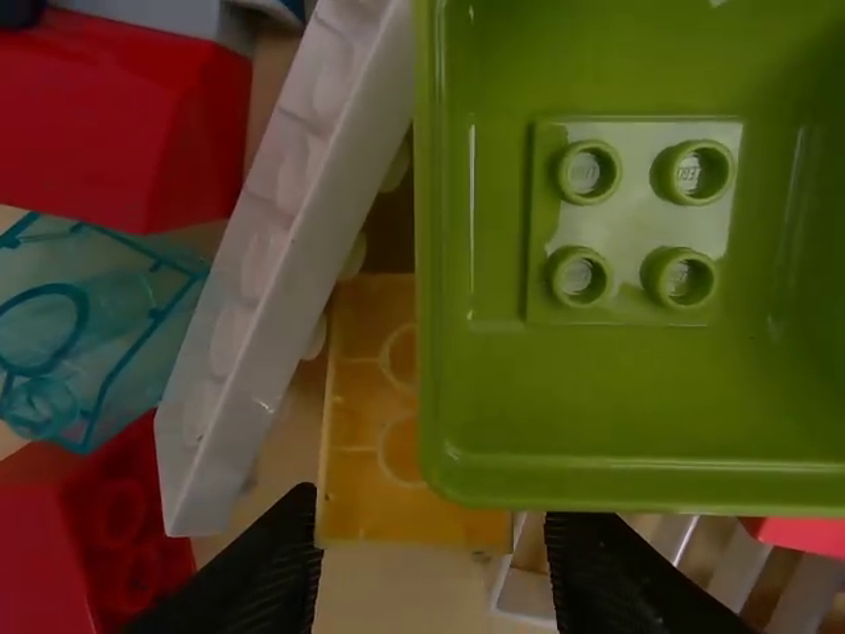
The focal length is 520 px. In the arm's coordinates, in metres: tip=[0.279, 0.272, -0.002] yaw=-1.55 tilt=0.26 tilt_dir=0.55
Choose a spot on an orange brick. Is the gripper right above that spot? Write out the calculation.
Orange brick: at (363, 456)
Spot straight below the gripper: (436, 509)
Offset right in the picture ≈ -0.011 m
Offset up in the picture ≈ 0.014 m
Picture right, in the arm's axes = (cos(yaw), sin(yaw)) = (cos(-1.55), sin(-1.55)) = (0.021, -1.000)
Picture up, in the arm's axes = (-sin(yaw), cos(yaw)) = (1.000, 0.021)
Move = offset right * picture right + offset up * picture up = -0.011 * (0.021, -1.000) + 0.014 * (1.000, 0.021) = (0.014, 0.011) m
Target = tip + move = (0.279, 0.272) + (0.014, 0.011) = (0.293, 0.283) m
Distance to move = sqrt(0.014^2 + 0.011^2) = 0.018 m
Lined up (within 0.02 m)? 0.018 < 0.02, so yes
